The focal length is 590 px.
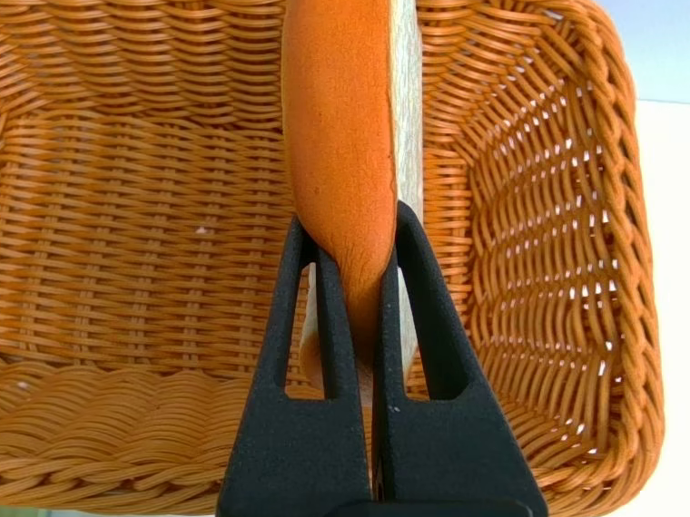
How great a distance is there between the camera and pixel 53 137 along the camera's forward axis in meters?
0.264

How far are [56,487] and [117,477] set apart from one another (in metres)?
0.018

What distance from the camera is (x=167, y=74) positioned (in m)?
0.255

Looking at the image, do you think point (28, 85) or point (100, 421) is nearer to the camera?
point (100, 421)

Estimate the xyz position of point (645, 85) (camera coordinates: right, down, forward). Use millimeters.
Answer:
(155, -90, 318)

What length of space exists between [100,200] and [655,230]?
273mm

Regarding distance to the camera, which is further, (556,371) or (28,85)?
(28,85)

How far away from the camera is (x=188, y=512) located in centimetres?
16.6

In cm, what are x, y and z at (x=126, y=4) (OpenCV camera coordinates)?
(-8.6, -10.0, 22.3)

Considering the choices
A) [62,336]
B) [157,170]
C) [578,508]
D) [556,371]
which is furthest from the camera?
[157,170]

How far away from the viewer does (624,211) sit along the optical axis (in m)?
0.207

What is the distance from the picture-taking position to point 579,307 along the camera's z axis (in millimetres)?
216

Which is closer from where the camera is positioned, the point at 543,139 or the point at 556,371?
the point at 556,371

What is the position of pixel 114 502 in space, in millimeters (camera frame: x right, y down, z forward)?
(-65, 69, 162)

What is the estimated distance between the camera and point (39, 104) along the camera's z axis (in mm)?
263

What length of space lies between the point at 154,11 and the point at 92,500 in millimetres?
180

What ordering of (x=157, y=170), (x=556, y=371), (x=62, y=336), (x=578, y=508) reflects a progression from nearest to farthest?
(x=578, y=508)
(x=556, y=371)
(x=62, y=336)
(x=157, y=170)

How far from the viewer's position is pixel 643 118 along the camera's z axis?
330 mm

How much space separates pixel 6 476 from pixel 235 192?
0.151 metres

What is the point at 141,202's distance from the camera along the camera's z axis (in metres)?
0.262

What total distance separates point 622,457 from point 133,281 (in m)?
0.195

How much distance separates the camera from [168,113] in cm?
27.2

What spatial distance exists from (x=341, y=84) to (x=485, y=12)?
155mm
